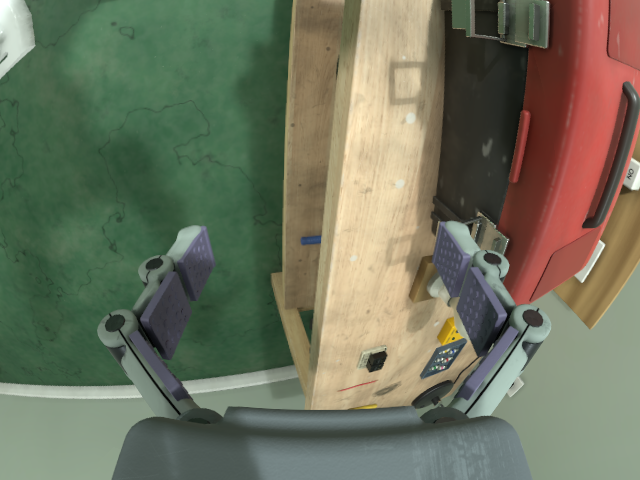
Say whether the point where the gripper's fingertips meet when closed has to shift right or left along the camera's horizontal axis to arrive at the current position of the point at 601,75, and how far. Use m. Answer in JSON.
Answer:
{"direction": "right", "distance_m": 0.218}

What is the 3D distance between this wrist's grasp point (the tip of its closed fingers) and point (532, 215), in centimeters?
21.7

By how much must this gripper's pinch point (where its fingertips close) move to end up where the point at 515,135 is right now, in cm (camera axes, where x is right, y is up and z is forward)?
(17.4, 9.5, 8.5)

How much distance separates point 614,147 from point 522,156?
0.122 meters

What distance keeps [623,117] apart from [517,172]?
145 millimetres

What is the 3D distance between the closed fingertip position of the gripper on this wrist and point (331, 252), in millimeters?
270

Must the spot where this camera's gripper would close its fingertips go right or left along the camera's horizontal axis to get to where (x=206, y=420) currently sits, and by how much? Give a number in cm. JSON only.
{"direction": "left", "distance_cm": 2.7}

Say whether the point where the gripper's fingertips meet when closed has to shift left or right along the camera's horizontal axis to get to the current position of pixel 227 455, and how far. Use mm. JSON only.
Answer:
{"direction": "left", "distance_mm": 16}

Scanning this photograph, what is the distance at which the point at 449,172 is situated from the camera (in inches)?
13.79

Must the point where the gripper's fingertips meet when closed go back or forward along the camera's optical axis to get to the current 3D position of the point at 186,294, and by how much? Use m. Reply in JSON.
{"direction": "back", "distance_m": 0.020}

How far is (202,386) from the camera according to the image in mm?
1778

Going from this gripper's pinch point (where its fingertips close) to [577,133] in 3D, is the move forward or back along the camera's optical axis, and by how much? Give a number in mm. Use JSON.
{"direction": "forward", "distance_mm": 29}

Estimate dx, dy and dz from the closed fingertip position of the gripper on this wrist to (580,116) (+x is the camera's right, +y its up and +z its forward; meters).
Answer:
(0.197, 0.095, 0.020)

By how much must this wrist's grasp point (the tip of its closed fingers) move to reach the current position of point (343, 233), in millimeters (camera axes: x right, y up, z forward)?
(29, 10, 251)

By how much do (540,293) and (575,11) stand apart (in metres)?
0.303

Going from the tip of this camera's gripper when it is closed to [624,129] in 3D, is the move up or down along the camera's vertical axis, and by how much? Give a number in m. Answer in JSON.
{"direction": "up", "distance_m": 0.103}

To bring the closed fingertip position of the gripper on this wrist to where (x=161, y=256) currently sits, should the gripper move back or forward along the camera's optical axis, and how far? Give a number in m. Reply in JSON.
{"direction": "back", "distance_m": 0.028}

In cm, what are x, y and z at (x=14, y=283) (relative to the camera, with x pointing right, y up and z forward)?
(-155.5, -22.1, 99.3)

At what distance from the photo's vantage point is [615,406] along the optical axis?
1.344 ft

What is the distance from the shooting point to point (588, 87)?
14.5 centimetres
